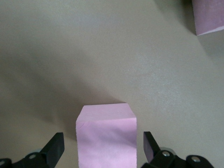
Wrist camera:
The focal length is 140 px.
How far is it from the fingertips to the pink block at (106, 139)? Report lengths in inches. 1.2 inches
